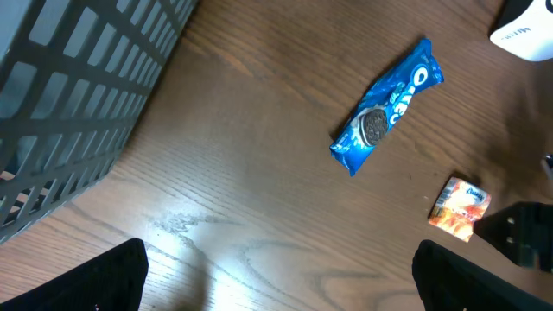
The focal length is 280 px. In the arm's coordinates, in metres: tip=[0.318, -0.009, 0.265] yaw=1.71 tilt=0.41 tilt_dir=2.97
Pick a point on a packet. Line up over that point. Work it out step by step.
Packet: at (416, 74)
Where the gripper would land: (248, 168)
Gap right in the image ≈ 0.198 m
Gap up in the image ≈ 0.119 m
Image right, in the arm's axes = (cos(yaw), sin(yaw)) = (cos(1.71), sin(1.71)) = (-0.139, 0.990)
Image up, in the arm's axes = (-sin(yaw), cos(yaw)) = (-0.990, -0.139)
Move = gap right × image right + gap up × image up = 0.198 × (-0.139, 0.990) + 0.119 × (-0.990, -0.139) = (-0.145, 0.179) m
New position = tip + move = (0.318, -0.009) + (-0.145, 0.179) = (0.173, 0.170) m
Length of the move = √((-0.145)² + 0.179²) = 0.230 m
Already lined up (within 0.02 m)? 0.230 ≥ 0.02, so no
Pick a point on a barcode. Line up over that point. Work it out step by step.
Barcode: at (450, 186)
Where the gripper would land: (248, 168)
Gap right in the image ≈ 0.278 m
Gap up in the image ≈ -0.023 m
Image right, in the arm's axes = (cos(yaw), sin(yaw)) = (cos(1.71), sin(1.71)) = (-0.139, 0.990)
Image up, in the arm's axes = (-sin(yaw), cos(yaw)) = (-0.990, -0.139)
Move = gap right × image right + gap up × image up = 0.278 × (-0.139, 0.990) + (-0.023) × (-0.990, -0.139) = (-0.016, 0.278) m
New position = tip + move = (0.318, -0.009) + (-0.016, 0.278) = (0.302, 0.269) m
Length of the move = √((-0.016)² + 0.278²) = 0.278 m
Already lined up (within 0.02 m)? 0.278 ≥ 0.02, so no
